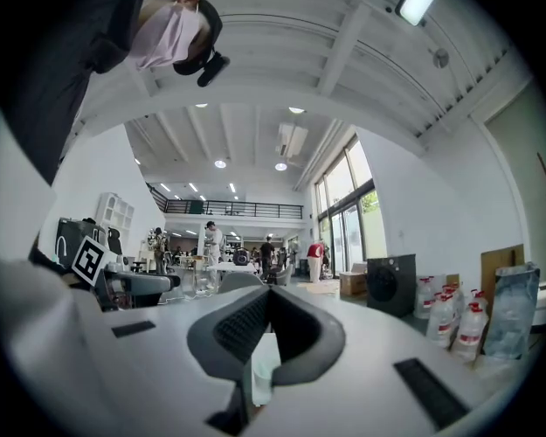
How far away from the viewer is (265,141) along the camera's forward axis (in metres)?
5.45

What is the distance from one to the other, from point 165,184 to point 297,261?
857.1cm

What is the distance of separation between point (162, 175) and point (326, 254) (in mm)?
9278

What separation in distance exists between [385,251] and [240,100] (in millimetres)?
3894

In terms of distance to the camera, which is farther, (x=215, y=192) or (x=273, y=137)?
(x=215, y=192)

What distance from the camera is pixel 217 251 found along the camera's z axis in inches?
130.97

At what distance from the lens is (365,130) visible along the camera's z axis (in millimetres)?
2724

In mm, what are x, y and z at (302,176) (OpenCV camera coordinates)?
(1540, -2154, 6569)

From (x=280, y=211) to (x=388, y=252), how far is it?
542.1 cm

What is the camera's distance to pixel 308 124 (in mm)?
4477

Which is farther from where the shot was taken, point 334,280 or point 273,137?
point 273,137

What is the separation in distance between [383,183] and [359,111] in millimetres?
2023

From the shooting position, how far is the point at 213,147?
5.82 m

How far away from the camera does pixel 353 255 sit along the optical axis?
3.75 metres

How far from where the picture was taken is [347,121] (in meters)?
1.24

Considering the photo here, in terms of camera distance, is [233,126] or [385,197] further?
[233,126]

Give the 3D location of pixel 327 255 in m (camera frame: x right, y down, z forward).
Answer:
(2.093, 1.437, 4.787)

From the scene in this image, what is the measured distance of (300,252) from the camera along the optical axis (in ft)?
22.33

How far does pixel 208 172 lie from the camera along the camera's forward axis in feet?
21.60

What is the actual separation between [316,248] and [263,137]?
507.0 cm

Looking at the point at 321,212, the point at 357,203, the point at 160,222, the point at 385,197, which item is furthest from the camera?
the point at 321,212

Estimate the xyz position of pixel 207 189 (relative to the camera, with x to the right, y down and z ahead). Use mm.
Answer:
(-3594, -1607, 6704)

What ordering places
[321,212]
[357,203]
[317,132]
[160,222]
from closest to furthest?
[357,203] → [160,222] → [317,132] → [321,212]
